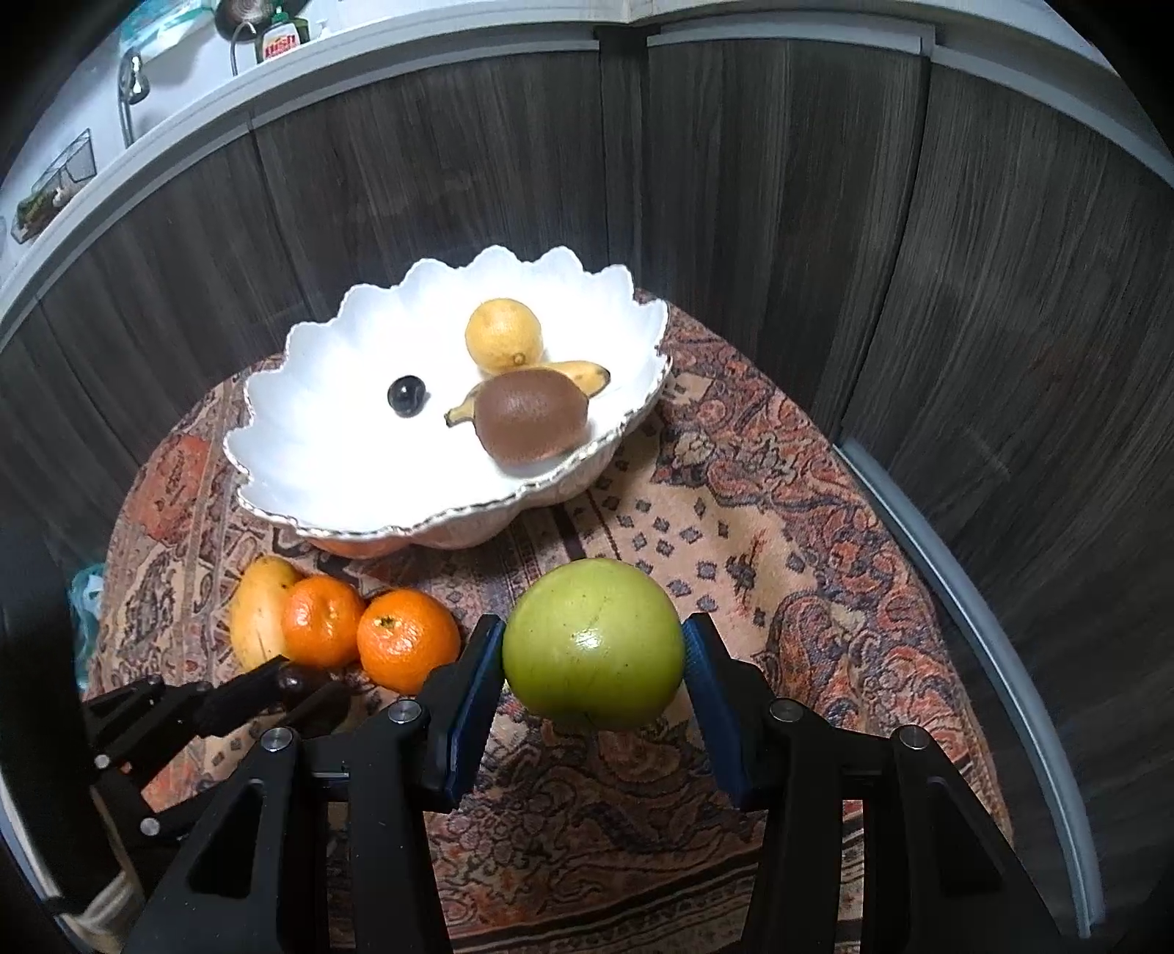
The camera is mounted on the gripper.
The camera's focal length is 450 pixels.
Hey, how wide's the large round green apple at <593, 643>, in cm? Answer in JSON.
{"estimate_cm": 4.4}
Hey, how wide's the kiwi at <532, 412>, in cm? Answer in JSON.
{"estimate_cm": 6.2}
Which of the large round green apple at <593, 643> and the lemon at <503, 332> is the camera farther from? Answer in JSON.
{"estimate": "lemon"}
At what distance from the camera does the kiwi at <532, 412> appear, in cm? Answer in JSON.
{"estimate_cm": 22.5}
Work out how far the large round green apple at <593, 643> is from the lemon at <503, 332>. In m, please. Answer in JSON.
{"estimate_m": 0.233}
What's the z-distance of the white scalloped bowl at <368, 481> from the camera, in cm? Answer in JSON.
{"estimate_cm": 26.1}
